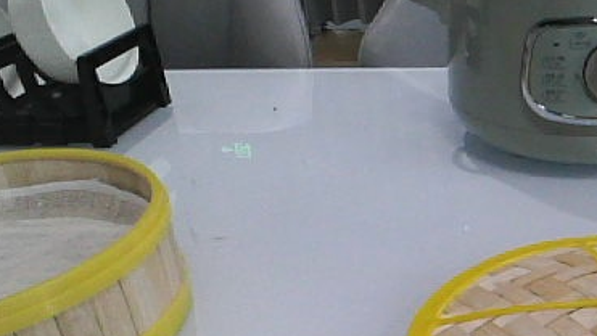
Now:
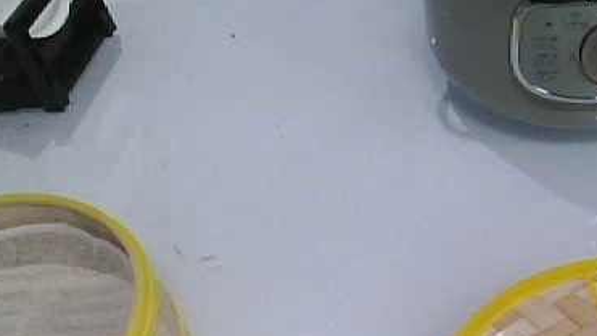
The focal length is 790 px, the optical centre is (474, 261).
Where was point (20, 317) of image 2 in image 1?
[33, 248]
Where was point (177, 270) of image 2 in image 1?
[190, 246]
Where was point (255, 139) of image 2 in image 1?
[281, 169]
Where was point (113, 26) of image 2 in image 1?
[168, 100]
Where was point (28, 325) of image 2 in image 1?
[39, 253]
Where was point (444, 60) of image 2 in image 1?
[462, 104]
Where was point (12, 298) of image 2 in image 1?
[30, 236]
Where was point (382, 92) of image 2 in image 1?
[403, 145]
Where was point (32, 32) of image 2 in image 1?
[99, 74]
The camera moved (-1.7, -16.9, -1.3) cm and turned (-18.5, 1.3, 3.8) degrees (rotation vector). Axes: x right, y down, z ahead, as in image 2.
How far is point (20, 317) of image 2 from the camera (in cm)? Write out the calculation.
Same point in image 1: (33, 248)
Lens distortion: small
With the camera's turn undone = (33, 248) rotated by (18.5, -1.3, -3.8) degrees = (-24, 13)
Parallax in y = 13 - 317 = -304 px
Pixels from centre = 13 - 261 = -248 px
Depth = (focal length * move down - pixels from centre * move ahead) / parallax = (790 * (-16.9) - (-248) * (-1.3)) / (-304) = (-13351 - 322.4) / (-304) = -13673.4 / (-304) = 45.0 cm
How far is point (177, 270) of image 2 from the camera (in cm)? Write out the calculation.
Same point in image 1: (190, 246)
Lens distortion: small
With the camera's turn undone = (190, 246) rotated by (18.5, -1.3, -3.8) degrees = (143, 0)
Parallax in y = 0 - 270 = -270 px
Pixels from centre = 0 - 261 = -261 px
Depth = (focal length * move down - pixels from centre * move ahead) / parallax = (790 * (-16.9) - (-261) * (-1.3)) / (-270) = (-13351 - 339.3) / (-270) = -13690.3 / (-270) = 50.7 cm
